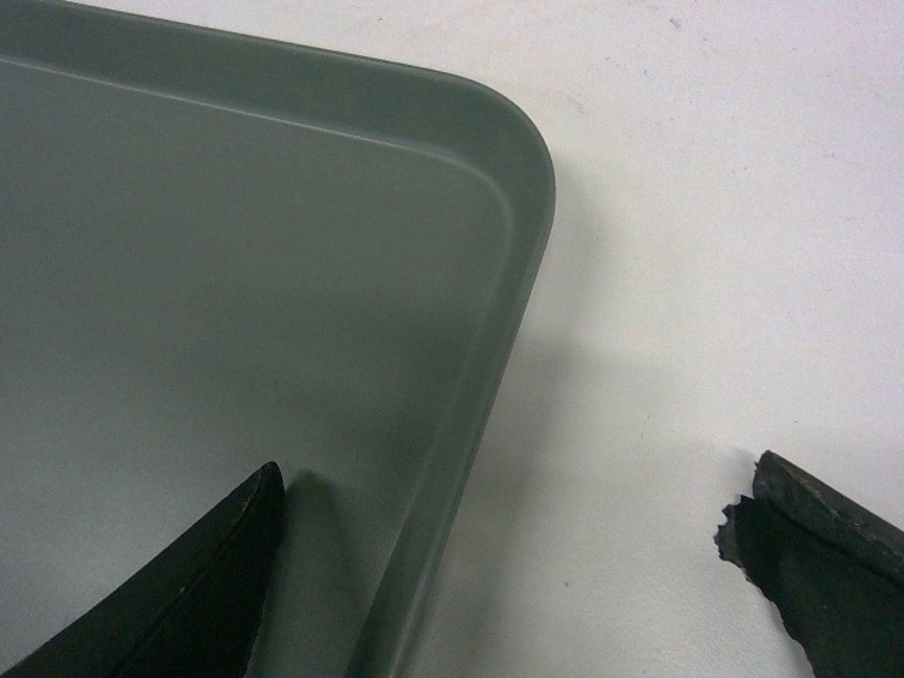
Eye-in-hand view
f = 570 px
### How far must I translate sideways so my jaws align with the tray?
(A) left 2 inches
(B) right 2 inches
A

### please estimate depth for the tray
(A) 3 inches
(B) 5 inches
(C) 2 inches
B

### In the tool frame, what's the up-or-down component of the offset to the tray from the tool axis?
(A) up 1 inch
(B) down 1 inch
A

